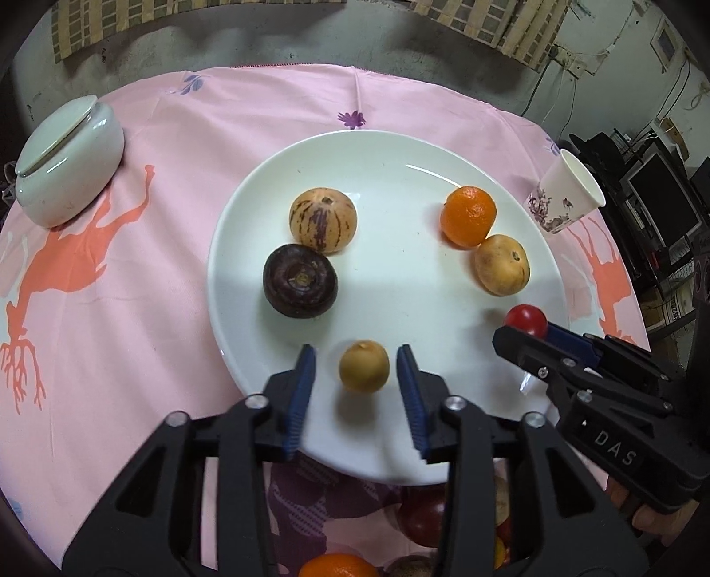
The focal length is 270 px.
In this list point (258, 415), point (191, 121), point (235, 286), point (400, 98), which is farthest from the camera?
point (400, 98)

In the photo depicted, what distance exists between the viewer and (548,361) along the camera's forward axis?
3.95 inches

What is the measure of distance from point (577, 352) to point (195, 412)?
0.218 metres

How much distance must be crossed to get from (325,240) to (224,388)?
0.336 feet

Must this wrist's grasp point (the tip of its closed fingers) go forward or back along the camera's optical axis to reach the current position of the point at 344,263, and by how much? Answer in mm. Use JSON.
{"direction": "forward", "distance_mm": 48}

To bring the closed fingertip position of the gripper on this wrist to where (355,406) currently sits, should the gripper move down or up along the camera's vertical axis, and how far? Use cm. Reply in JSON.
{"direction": "down", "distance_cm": 3.4}

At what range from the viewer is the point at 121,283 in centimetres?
13.7

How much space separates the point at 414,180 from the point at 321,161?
0.081 meters

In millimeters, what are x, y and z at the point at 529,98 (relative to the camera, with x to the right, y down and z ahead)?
(672, -710, 707)

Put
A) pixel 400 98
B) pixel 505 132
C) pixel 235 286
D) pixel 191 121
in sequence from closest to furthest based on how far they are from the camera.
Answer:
pixel 235 286
pixel 191 121
pixel 400 98
pixel 505 132

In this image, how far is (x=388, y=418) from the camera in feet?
0.456

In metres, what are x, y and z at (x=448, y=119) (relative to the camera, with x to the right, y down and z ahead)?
(0.123, -0.214, 0.298)

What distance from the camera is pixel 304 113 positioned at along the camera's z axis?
24.1 centimetres

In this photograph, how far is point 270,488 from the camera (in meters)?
0.113

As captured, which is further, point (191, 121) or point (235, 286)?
point (191, 121)

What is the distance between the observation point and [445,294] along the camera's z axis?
186 mm

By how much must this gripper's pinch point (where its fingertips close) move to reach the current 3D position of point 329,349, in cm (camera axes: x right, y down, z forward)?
(-1.4, 0.4, 2.2)

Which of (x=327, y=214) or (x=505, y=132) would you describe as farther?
(x=505, y=132)

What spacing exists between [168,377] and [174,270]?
70mm

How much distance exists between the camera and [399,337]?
0.542 ft

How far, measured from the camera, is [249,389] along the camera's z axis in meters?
0.108

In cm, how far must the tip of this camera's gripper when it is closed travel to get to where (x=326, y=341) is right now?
2.9

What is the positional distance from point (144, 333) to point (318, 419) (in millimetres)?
118

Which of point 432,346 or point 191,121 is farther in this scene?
point 191,121

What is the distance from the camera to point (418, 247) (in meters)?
0.198

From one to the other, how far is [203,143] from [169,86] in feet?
0.597

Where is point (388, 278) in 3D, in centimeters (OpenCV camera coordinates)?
(2.2, -0.3, 18.1)
